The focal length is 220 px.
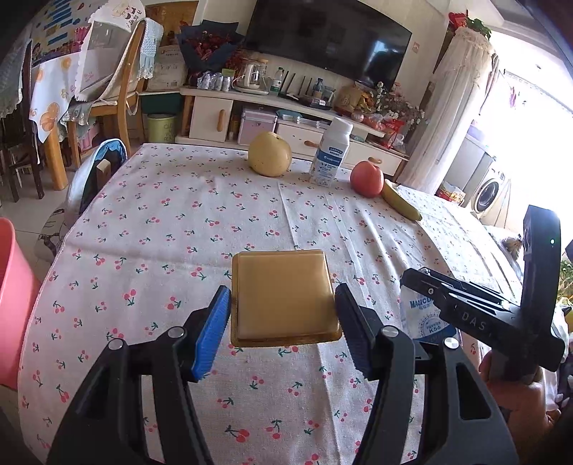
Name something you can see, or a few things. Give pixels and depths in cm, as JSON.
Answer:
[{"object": "flat golden packet", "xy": [283, 293], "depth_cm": 11.9}]

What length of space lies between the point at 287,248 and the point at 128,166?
1.050ft

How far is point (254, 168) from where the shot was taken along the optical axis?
0.378 meters

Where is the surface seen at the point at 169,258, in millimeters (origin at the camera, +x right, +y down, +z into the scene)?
(-120, 26, 210)

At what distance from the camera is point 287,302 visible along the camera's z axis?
0.380 ft

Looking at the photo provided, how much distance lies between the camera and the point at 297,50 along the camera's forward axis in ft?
3.704

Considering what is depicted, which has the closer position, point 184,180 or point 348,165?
point 184,180

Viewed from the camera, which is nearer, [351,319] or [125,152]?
[351,319]

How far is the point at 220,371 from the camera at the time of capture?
0.145 meters

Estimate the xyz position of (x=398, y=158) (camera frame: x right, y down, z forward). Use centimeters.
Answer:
(95.7, -62.4, 157.0)

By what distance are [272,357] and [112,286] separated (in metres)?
0.166

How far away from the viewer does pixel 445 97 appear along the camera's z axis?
3.739 ft

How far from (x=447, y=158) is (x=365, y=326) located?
2036 millimetres

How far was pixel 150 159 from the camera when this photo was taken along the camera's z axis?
34.5 cm

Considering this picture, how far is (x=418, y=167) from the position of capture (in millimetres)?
1541

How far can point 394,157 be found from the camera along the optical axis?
1.562 m

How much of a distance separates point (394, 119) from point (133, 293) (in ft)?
6.200

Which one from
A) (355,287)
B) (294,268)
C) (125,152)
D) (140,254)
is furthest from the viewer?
(125,152)
